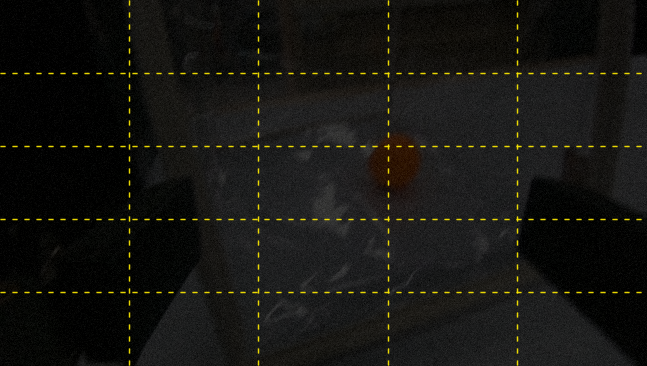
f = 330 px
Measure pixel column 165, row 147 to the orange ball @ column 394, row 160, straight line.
approximately 0.173 m
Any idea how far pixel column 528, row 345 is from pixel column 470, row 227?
approximately 0.083 m
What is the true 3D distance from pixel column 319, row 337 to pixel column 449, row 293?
approximately 0.068 m
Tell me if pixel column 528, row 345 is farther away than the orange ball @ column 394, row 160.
no
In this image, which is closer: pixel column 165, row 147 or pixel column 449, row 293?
pixel column 165, row 147
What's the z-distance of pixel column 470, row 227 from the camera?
approximately 0.219 m
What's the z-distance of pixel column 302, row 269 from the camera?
approximately 0.195 m
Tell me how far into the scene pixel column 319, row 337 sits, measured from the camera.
approximately 0.147 m
